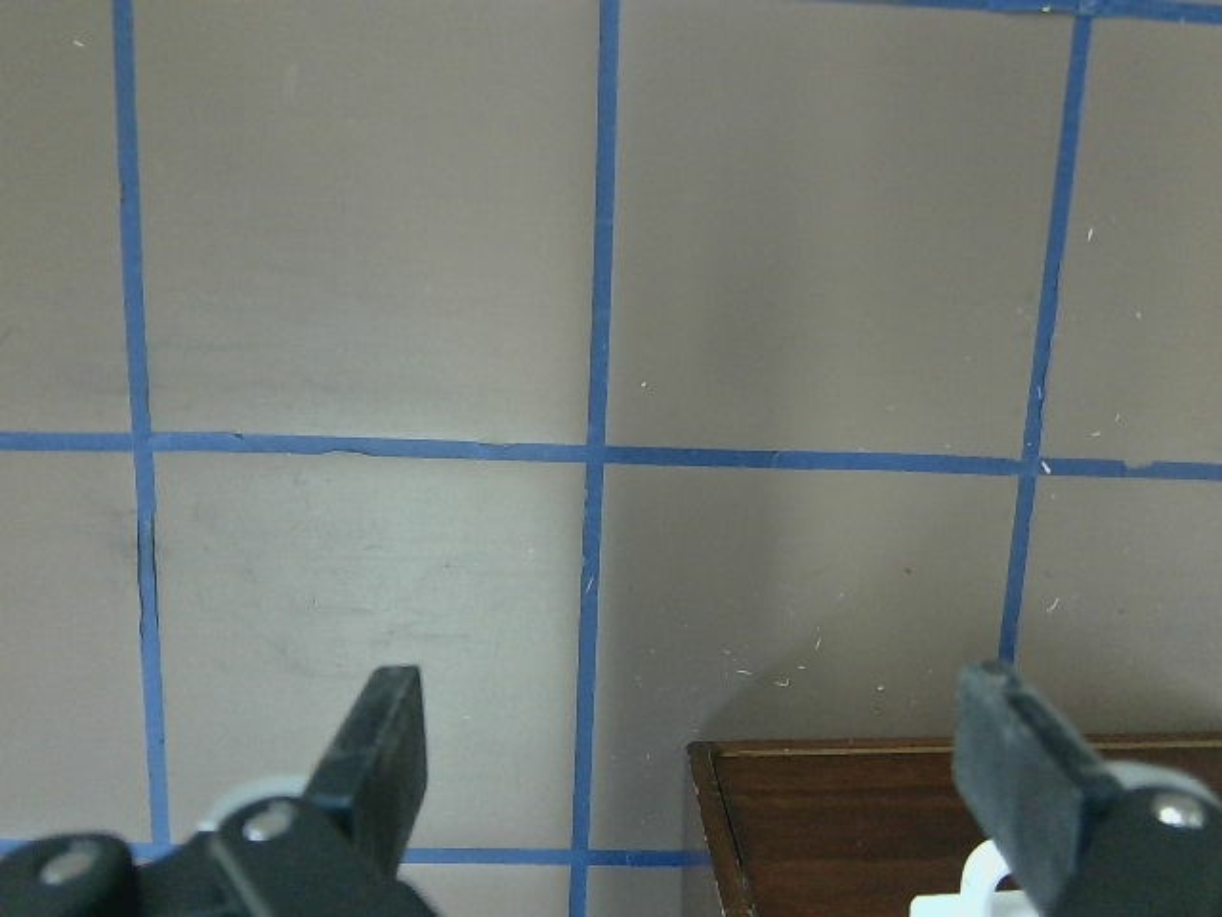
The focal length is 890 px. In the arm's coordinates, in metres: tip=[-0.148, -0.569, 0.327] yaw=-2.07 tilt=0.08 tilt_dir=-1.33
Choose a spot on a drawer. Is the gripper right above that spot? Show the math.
Drawer: at (919, 822)
Spot straight below the gripper: (625, 438)
Gap right in the image ≈ 0.135 m
Gap up in the image ≈ -0.176 m
Image right, in the arm's axes = (cos(yaw), sin(yaw)) = (cos(-2.07), sin(-2.07)) = (-0.479, -0.878)
Image up, in the arm's axes = (-sin(yaw), cos(yaw)) = (0.878, -0.479)
Move = gap right × image right + gap up × image up = 0.135 × (-0.479, -0.878) + (-0.176) × (0.878, -0.479) = (-0.219, -0.034) m
Goal = tip + move = (-0.148, -0.569) + (-0.219, -0.034) = (-0.367, -0.603) m
Length of the move = √((-0.219)² + (-0.034)²) = 0.222 m
Lined up (within 0.02 m)? 0.222 ≥ 0.02, so no
